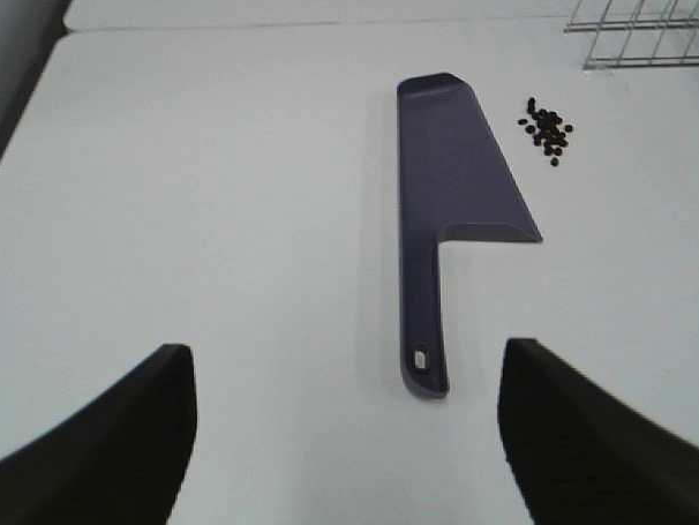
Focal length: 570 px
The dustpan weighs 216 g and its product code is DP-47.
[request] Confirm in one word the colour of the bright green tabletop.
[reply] White
[request] Guess how far the dustpan near [450, 188] is from the lens. (Unit: millimetres) A rough figure will do.
[reply] 458 millimeters
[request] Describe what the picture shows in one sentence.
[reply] A dark dustpan lies on a white surface beside a small cluster of dark bits, with part of a wire rack at the top right and dark gripper fingers at the bottom.
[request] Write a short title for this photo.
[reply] Dustpan and scattered dark bits
[request] depth of the point at [295, 327]
(Unit: millimetres) A rough figure will do.
[reply] 398 millimeters
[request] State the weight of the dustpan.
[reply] 216 g
[request] For my depth test, please say which of the point at [88, 495] and the point at [658, 413] is the farther object.
[reply] The point at [658, 413]
